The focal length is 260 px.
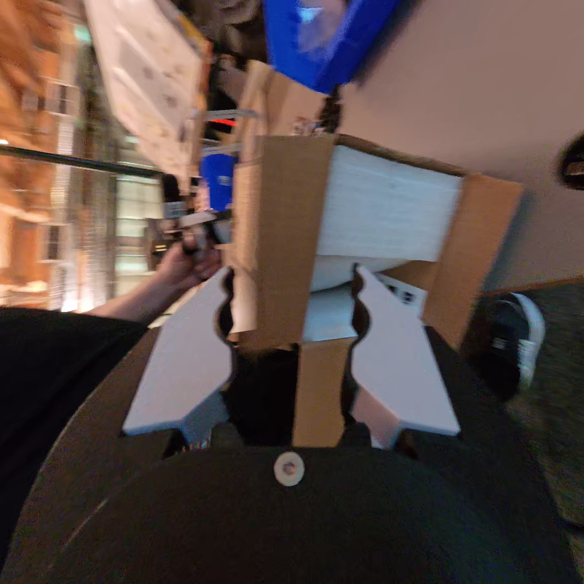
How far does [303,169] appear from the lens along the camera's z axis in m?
0.133

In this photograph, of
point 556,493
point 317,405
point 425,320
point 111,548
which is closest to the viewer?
point 111,548

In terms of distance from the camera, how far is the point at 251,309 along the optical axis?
0.163 m

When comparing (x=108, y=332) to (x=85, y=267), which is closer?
(x=108, y=332)

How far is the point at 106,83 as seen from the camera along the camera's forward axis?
2.347 ft

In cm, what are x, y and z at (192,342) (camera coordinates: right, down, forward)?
(-3.2, 1.6, 8.3)

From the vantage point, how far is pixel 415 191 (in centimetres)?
16.6

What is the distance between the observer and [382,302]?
0.333ft

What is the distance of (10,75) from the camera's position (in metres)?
4.348

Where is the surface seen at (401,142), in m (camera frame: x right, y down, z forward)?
(0.115, -0.155, 0.266)

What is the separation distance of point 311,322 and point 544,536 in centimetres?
16.5

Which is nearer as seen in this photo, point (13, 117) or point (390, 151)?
point (390, 151)

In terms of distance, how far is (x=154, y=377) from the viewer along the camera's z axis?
72 millimetres

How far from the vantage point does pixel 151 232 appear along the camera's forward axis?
3623 millimetres

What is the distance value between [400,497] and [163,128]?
0.881m

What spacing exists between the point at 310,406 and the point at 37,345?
13.06 inches

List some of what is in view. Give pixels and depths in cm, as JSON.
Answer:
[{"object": "shoe", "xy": [517, 333], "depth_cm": 75.2}]

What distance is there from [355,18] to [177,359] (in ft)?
1.193
